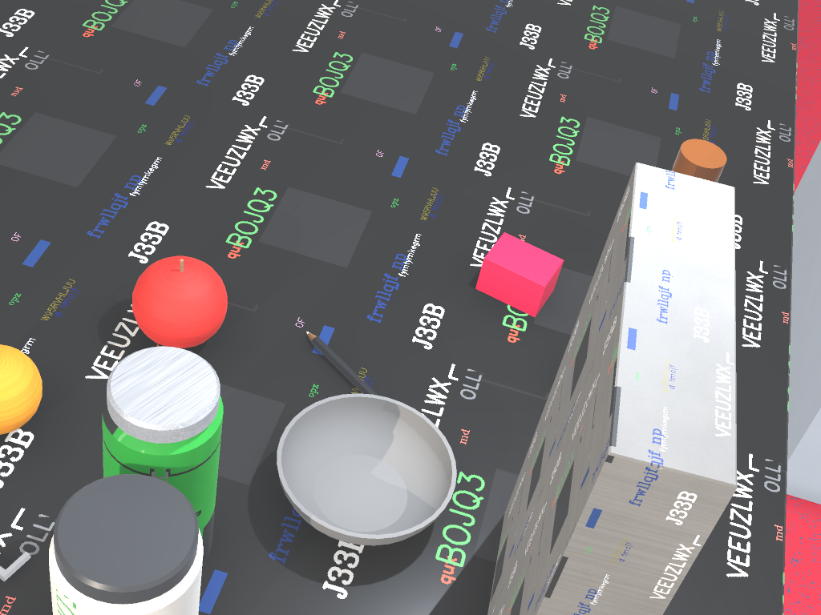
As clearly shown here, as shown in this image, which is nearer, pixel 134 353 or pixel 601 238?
pixel 134 353

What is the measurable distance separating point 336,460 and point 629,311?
348 millimetres

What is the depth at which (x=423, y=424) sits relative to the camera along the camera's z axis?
82.6 cm

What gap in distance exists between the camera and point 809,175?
2416 mm

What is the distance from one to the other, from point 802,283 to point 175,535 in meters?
1.808

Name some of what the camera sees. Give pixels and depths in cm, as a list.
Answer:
- box [633, 416]: 48.5 cm
- bowl [366, 468]: 82.7 cm

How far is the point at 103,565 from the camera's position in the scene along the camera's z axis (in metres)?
0.599

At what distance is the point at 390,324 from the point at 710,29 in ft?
2.084

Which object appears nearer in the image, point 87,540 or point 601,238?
point 87,540

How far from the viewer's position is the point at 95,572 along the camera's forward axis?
59.6 cm

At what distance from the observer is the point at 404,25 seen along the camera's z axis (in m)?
1.250

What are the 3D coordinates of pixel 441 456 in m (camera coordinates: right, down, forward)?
(0.021, 0.101, 0.815)

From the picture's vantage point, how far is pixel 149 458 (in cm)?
64.8

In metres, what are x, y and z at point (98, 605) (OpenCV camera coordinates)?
(-0.156, 0.149, 0.602)

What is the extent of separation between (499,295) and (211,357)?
0.790ft

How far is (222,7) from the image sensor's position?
1.217 m

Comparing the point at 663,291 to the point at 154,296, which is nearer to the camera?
the point at 663,291

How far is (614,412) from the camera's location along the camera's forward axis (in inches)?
19.11
